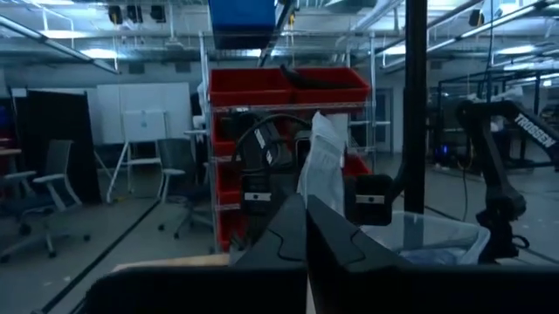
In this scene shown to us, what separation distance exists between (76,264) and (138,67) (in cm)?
352.6

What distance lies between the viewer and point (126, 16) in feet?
13.244

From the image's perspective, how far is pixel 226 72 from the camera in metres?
2.088

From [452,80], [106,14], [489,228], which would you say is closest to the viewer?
[489,228]

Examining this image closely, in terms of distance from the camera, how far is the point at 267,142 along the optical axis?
0.537 meters

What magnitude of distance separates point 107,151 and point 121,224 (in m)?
1.779

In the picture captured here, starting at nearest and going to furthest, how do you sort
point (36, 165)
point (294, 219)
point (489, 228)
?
point (294, 219)
point (489, 228)
point (36, 165)

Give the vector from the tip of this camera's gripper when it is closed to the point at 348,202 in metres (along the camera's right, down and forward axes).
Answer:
(0.071, 0.033, 0.227)

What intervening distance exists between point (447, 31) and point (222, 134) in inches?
183.39

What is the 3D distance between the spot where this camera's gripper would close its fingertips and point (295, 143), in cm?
33.3

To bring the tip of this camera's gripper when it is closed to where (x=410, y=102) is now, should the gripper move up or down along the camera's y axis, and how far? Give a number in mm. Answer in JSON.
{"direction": "up", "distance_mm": 147}

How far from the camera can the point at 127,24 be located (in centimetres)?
419.4

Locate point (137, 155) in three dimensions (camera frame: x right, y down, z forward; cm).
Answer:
(-241.9, -6.5, 473.3)

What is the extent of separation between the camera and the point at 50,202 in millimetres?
2730

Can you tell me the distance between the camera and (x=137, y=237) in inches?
119.80

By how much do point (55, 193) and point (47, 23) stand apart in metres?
2.743

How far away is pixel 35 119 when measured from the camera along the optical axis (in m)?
3.464

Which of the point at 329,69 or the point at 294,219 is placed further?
the point at 329,69

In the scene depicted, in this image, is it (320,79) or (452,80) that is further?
(452,80)

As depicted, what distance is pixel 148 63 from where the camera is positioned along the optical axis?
4.852 metres

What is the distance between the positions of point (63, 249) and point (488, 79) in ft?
22.326

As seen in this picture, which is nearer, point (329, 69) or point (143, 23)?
point (329, 69)

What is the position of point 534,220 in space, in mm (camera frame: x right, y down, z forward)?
(2690, 645, 2962)

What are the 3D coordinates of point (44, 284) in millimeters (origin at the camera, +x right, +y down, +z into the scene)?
(-1817, 965, 2150)

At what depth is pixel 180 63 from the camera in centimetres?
492.0

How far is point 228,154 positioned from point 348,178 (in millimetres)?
1655

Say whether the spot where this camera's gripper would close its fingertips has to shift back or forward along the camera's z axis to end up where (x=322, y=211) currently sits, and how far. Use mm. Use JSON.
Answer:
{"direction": "back", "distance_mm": 22}
